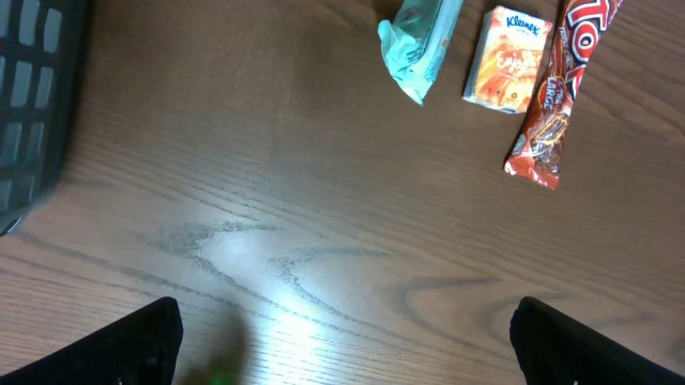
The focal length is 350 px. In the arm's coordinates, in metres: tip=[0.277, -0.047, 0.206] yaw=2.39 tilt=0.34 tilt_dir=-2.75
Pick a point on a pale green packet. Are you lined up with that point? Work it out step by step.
Pale green packet: pixel (414, 37)
Spot straight below the gripper: (308, 196)
Gap right in the picture ≈ 0.079 m
Gap up in the picture ≈ 0.127 m
Picture right, in the arm's axes = (cos(yaw), sin(yaw)) = (cos(2.39), sin(2.39)) = (-0.731, 0.683)
Picture up, in the arm's axes = (-sin(yaw), cos(yaw)) = (-0.683, -0.731)
Move = gap right · picture right + gap up · picture up = 0.079 · (-0.731, 0.683) + 0.127 · (-0.683, -0.731) = (-0.144, -0.039) m
Target = tip + move = (0.277, -0.047) + (-0.144, -0.039) = (0.133, -0.086) m
Distance to move = √((-0.144)² + (-0.039)²) = 0.149 m
Lined up (within 0.02 m)? 0.149 ≥ 0.02, so no
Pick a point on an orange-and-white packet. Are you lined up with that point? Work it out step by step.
Orange-and-white packet: pixel (500, 85)
Spot straight below the gripper: (308, 196)
Gap right in the picture ≈ 0.155 m
Gap up in the picture ≈ 0.095 m
Picture right, in the arm's axes = (cos(yaw), sin(yaw)) = (cos(2.39), sin(2.39)) = (-0.731, 0.683)
Picture up, in the arm's axes = (-sin(yaw), cos(yaw)) = (-0.683, -0.731)
Move = gap right · picture right + gap up · picture up = 0.155 · (-0.731, 0.683) + 0.095 · (-0.683, -0.731) = (-0.178, 0.036) m
Target = tip + move = (0.277, -0.047) + (-0.178, 0.036) = (0.099, -0.011) m
Distance to move = √((-0.178)² + 0.036²) = 0.182 m
Lined up (within 0.02 m)? 0.182 ≥ 0.02, so no
